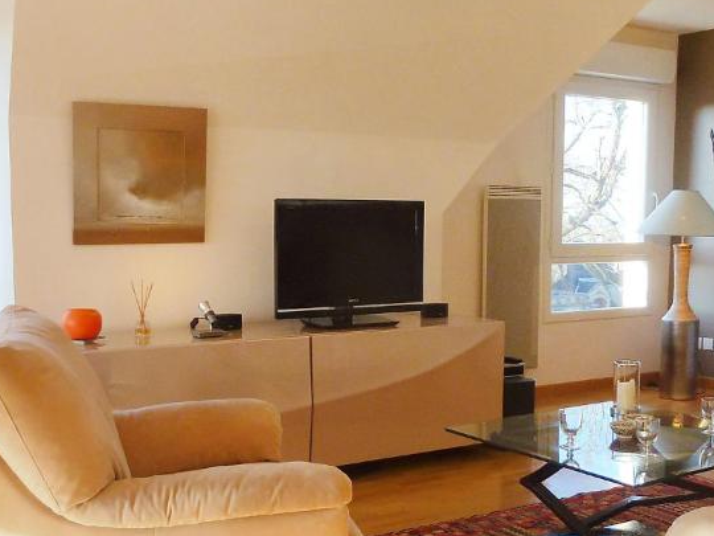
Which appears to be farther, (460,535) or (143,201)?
(143,201)

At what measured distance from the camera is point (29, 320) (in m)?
2.91

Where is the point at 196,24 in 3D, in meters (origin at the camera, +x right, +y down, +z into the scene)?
(-0.69, -1.04, 4.45)

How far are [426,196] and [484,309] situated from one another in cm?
92

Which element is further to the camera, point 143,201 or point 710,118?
point 710,118

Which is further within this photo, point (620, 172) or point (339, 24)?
point (620, 172)

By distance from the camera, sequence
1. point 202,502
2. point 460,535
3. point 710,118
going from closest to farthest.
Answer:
point 202,502, point 460,535, point 710,118

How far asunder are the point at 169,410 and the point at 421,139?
9.21 feet

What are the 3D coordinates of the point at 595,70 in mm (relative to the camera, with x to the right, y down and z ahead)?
(1503, -1235, 6489)

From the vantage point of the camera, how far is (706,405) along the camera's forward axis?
3596mm

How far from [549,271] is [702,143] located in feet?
4.62

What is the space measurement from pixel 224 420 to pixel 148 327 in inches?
67.2

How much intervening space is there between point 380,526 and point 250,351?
38.9 inches

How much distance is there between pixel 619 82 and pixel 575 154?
1.89 feet

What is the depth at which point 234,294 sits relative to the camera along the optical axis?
16.4 feet

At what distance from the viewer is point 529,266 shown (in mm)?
6192

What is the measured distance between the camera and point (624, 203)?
700 centimetres

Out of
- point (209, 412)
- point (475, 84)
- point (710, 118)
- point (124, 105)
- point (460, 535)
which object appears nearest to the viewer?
point (209, 412)

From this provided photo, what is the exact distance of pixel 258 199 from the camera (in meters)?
5.03

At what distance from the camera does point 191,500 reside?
231 centimetres

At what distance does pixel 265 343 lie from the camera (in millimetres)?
4473

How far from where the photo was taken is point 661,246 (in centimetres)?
718

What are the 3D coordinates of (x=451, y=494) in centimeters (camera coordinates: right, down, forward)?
(41, 98, 438)
